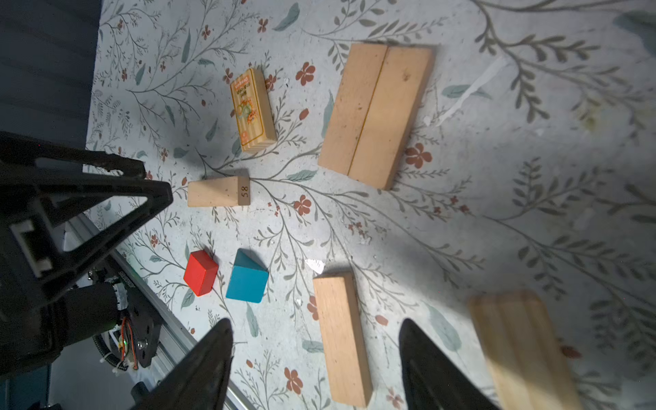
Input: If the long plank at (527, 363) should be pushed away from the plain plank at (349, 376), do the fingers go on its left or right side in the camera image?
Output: left
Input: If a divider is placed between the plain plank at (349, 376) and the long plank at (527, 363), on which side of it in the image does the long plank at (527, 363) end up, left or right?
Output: right
